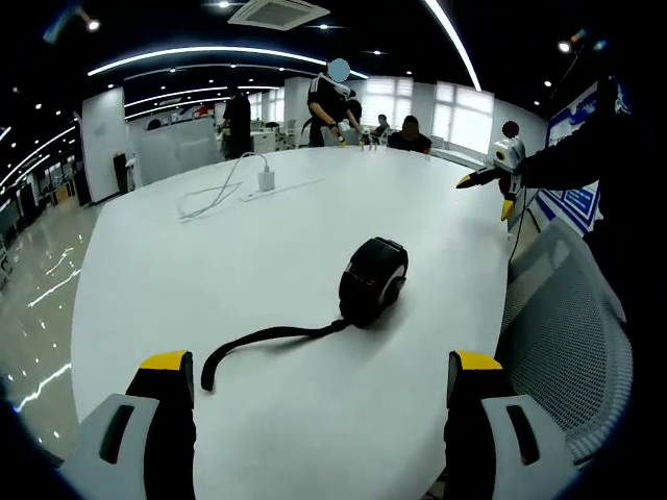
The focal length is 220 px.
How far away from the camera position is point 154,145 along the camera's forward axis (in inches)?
29.46

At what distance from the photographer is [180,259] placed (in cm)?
31.2

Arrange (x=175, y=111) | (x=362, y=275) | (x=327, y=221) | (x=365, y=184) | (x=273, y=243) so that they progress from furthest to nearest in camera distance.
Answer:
(x=175, y=111) > (x=365, y=184) > (x=327, y=221) > (x=273, y=243) > (x=362, y=275)

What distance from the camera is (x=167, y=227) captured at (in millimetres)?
404

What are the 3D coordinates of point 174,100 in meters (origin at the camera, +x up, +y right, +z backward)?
(4.023, -4.037, -3.677)

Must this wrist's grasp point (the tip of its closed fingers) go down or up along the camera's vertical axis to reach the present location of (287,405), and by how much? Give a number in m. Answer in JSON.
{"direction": "down", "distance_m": 0.072}

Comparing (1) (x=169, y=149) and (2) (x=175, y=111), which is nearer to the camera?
(1) (x=169, y=149)

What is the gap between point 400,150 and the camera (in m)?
1.700

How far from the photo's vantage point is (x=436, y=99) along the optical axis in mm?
3887

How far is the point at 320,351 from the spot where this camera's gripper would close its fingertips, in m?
0.098

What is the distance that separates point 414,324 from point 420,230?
0.257 m

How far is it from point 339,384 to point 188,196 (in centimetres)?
65.6

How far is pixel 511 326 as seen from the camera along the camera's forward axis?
0.811 ft

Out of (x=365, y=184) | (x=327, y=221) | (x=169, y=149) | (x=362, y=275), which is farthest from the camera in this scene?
(x=169, y=149)

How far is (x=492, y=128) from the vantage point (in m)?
3.256

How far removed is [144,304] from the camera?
0.733 feet

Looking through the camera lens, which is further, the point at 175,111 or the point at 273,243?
the point at 175,111

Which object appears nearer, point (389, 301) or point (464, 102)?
point (389, 301)

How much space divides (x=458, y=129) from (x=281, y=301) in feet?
18.382

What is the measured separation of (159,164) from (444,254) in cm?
122.1

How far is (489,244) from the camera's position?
1.363ft

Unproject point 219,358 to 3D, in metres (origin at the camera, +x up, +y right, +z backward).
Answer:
(-0.104, -0.107, -0.182)

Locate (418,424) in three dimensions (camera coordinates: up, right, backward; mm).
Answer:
(-150, 79, -138)

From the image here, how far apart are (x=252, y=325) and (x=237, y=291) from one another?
0.206 feet

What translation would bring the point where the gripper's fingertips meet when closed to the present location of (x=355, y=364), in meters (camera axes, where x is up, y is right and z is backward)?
(-0.049, 0.023, -0.079)

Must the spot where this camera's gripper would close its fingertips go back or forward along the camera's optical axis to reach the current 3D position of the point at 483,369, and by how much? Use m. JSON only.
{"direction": "back", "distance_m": 0.045}

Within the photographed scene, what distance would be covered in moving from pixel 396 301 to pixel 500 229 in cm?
48.1
